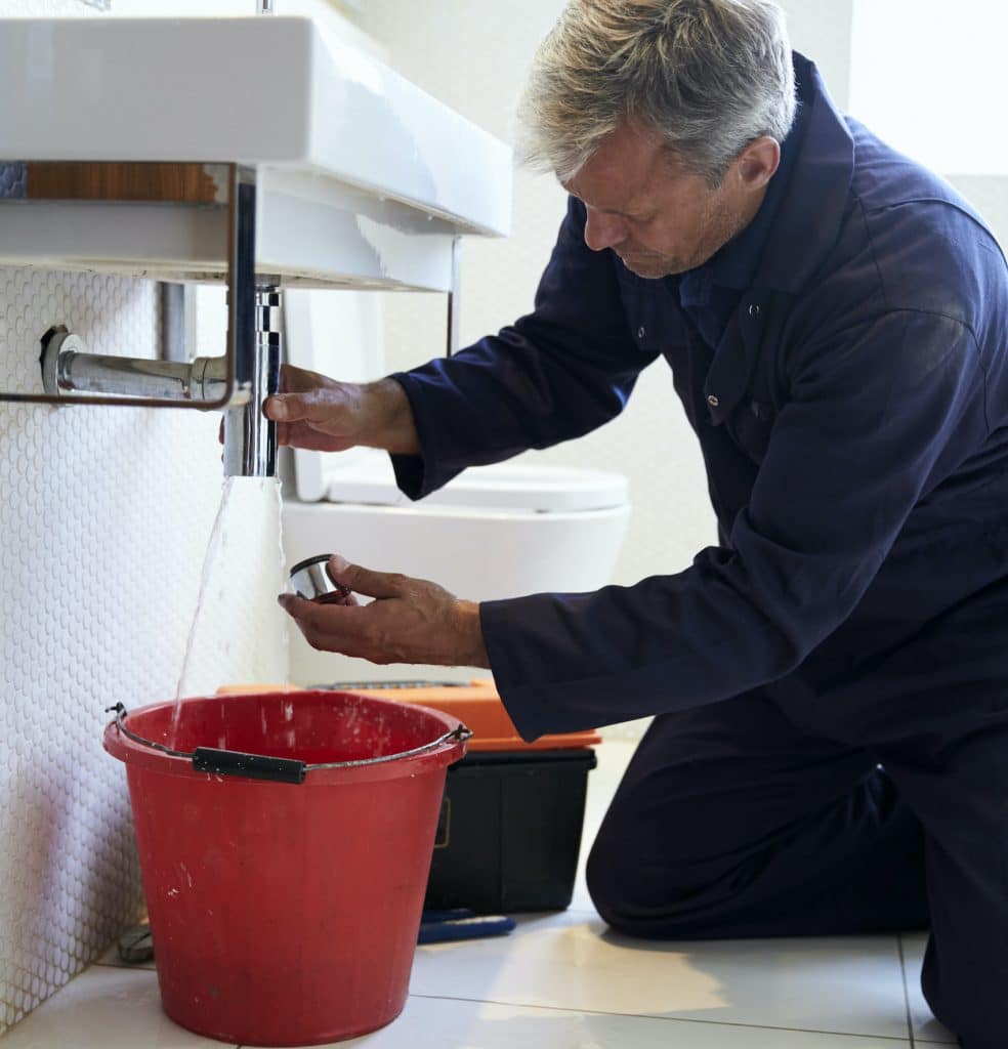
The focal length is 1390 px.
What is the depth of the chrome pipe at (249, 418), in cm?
109.9
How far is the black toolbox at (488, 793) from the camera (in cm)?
148.4
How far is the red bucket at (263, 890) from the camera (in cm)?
114.7
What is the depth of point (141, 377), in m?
1.136
